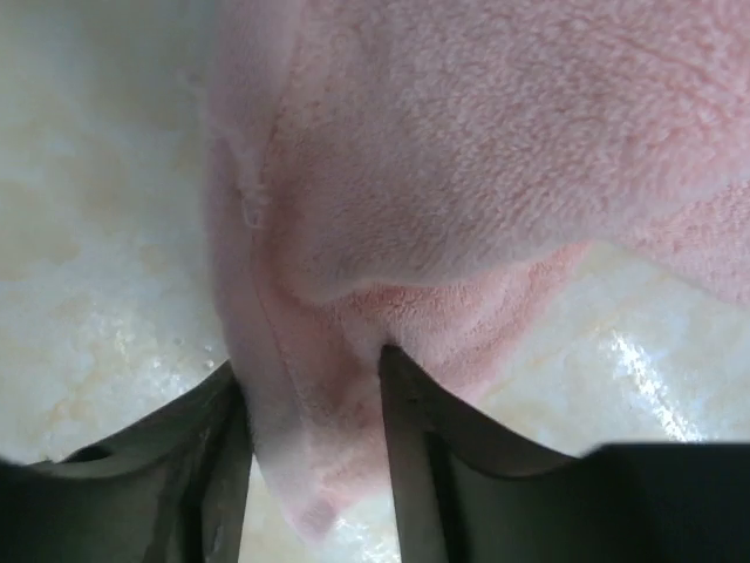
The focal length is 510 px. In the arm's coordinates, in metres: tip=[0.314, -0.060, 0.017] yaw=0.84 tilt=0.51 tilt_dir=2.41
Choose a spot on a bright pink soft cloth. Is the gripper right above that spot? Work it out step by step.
Bright pink soft cloth: pixel (455, 135)
Where the gripper would land: (323, 354)
Error right in the picture ≈ 0.032 m
Error up in the picture ≈ 0.062 m
Picture right, in the arm's axes = (cos(yaw), sin(yaw)) = (cos(0.84), sin(0.84)) = (0.667, 0.745)
Picture up, in the arm's axes = (-sin(yaw), cos(yaw)) = (-0.745, 0.667)
Move = error right × picture right + error up × picture up = 0.032 × (0.667, 0.745) + 0.062 × (-0.745, 0.667) = (-0.025, 0.065) m
Goal = tip + move = (0.314, -0.060) + (-0.025, 0.065) = (0.289, 0.005) m
Length of the move = √((-0.025)² + 0.065²) = 0.070 m
Lined up (within 0.02 m)? 0.070 ≥ 0.02, so no
